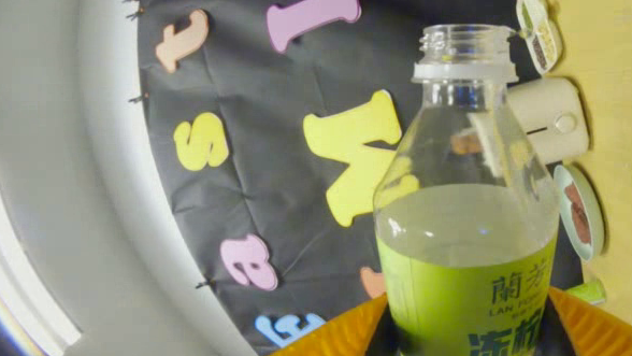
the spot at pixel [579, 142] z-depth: 37.5 centimeters
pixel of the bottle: [465, 230]
